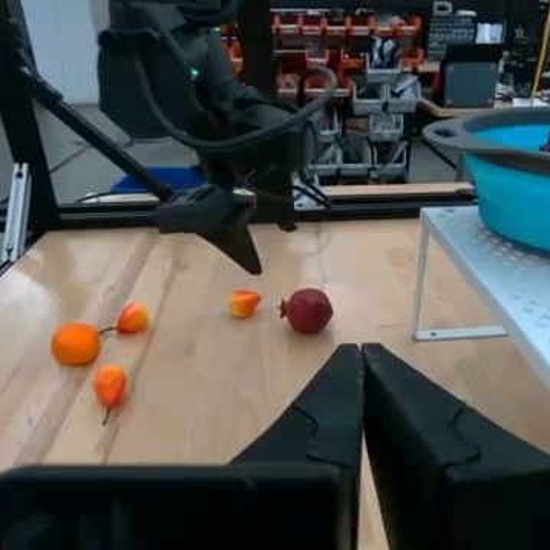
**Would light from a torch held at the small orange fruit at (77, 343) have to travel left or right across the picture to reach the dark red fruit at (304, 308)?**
right

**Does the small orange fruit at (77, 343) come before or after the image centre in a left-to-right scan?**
before

